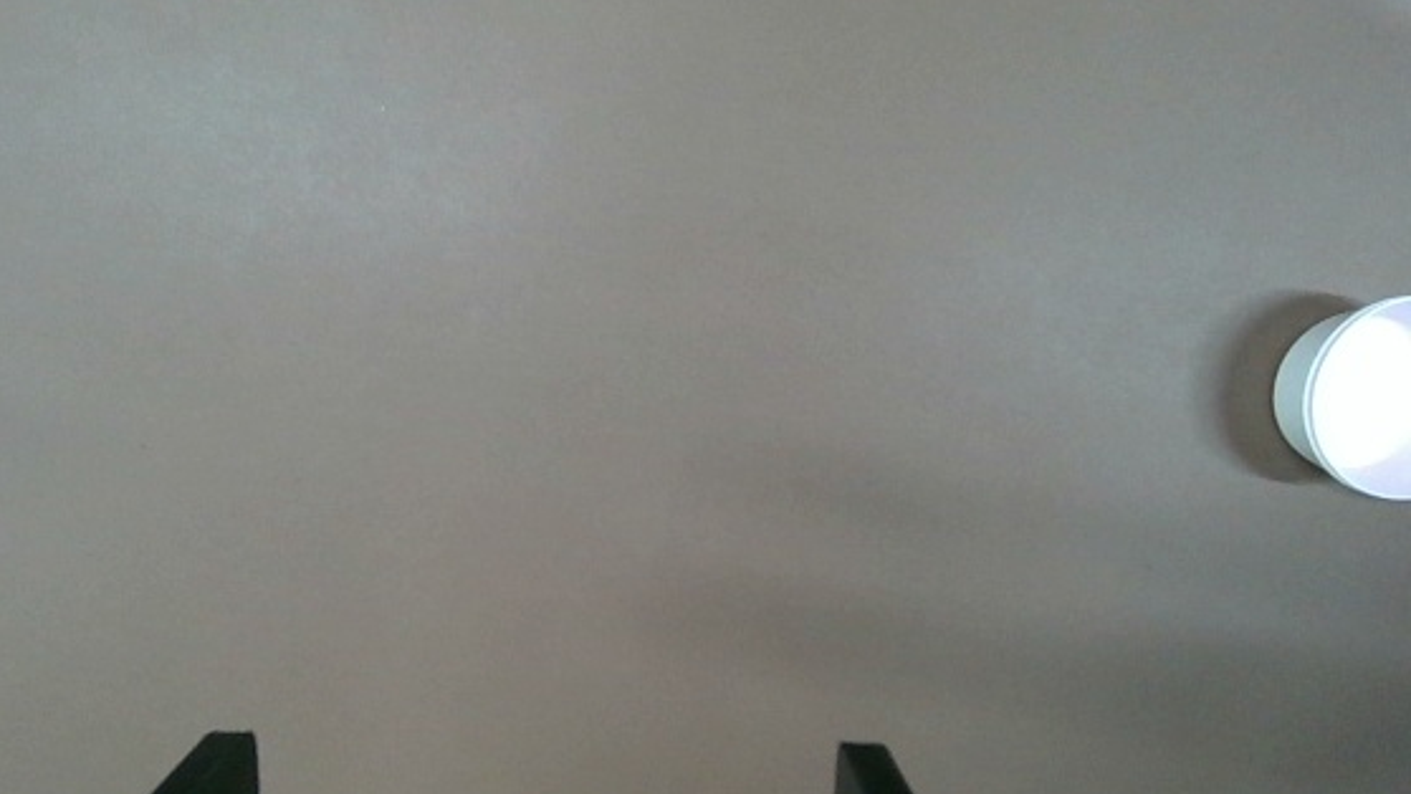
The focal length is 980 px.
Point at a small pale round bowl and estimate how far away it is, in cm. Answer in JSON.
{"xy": [1359, 400], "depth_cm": 59.7}
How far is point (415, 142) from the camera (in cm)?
59.7
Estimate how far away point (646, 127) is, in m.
0.60
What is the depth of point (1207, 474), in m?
0.62
